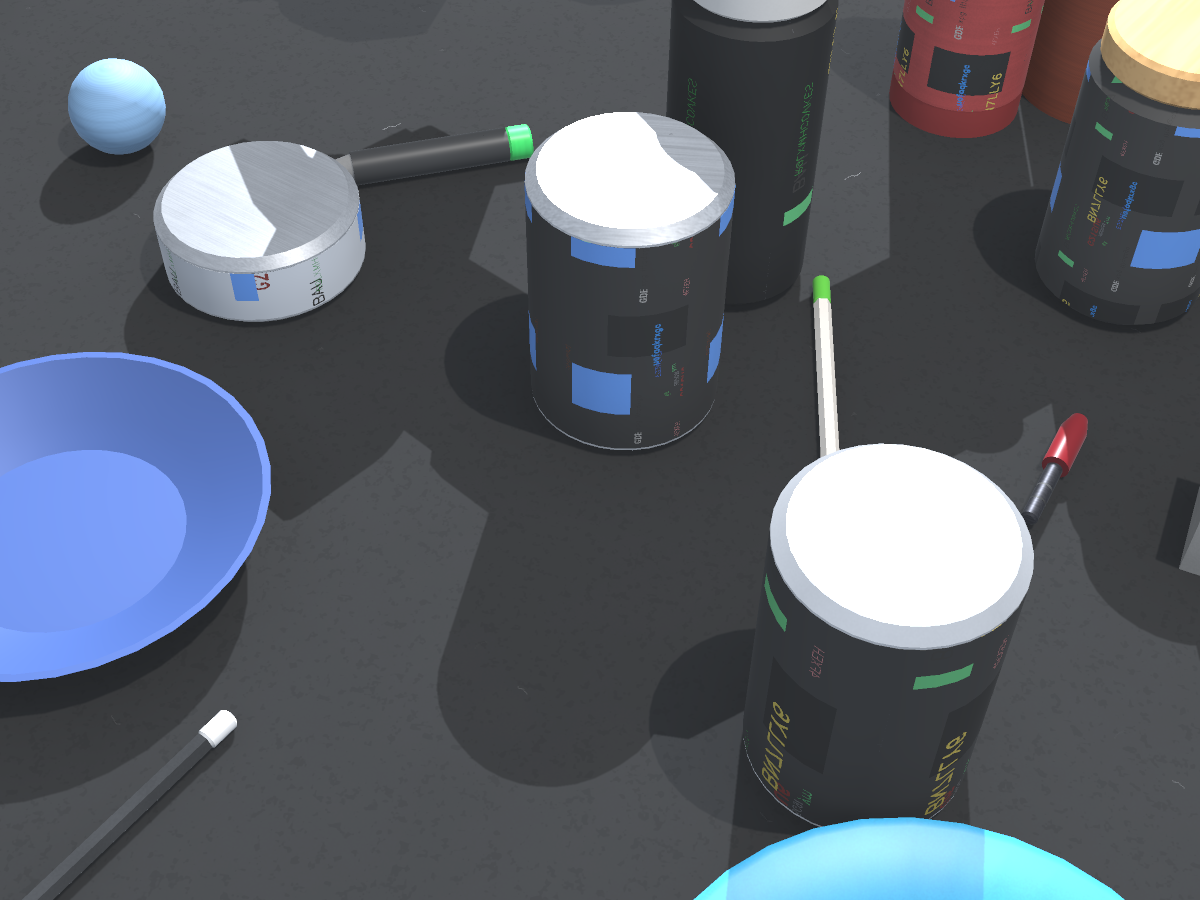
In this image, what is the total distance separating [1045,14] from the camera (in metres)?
0.738

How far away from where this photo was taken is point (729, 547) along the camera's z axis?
1.909 ft

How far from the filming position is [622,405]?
59.0 cm

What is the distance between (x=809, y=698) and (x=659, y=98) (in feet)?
1.297

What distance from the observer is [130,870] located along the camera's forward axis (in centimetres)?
49.3

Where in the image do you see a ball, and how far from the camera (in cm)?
(116, 106), 70.4 cm

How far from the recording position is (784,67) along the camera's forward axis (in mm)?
578

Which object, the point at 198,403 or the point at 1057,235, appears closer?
the point at 198,403

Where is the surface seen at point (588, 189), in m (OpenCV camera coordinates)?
(-0.004, -0.090, 0.547)

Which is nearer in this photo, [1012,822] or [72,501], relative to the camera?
[1012,822]

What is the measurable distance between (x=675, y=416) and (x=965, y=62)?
24.3 centimetres

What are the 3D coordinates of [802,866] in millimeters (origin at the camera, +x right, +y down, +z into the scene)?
(61, 125, 477)

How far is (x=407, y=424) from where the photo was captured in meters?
0.622

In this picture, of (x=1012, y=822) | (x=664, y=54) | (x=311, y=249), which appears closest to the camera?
(x=1012, y=822)

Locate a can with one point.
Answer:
(260, 231)

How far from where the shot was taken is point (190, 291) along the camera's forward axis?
2.144ft

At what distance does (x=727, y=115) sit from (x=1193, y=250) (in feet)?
0.645

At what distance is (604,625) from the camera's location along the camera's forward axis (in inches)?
21.96

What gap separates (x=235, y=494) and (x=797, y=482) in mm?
223
